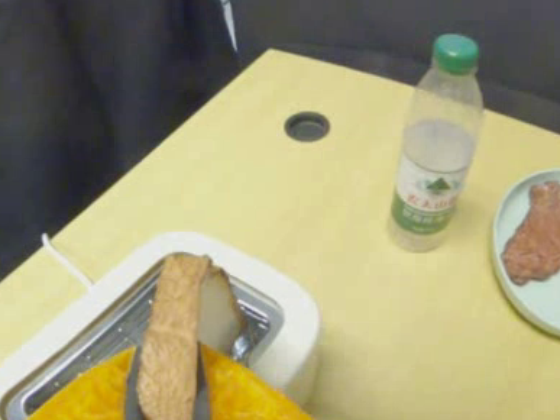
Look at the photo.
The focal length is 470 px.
the bread slice seen at (175, 351) z-depth = 12.2 centimeters
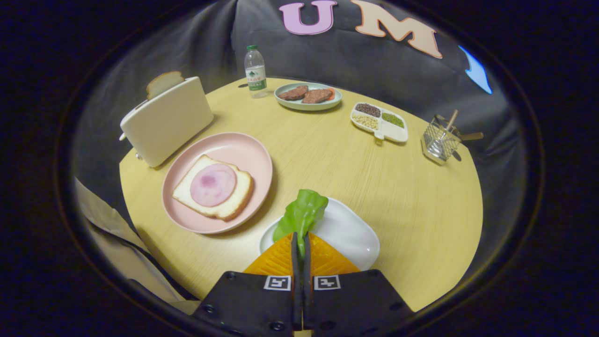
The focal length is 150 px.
the bread seen at (213, 188) z-depth = 20.2 centimeters
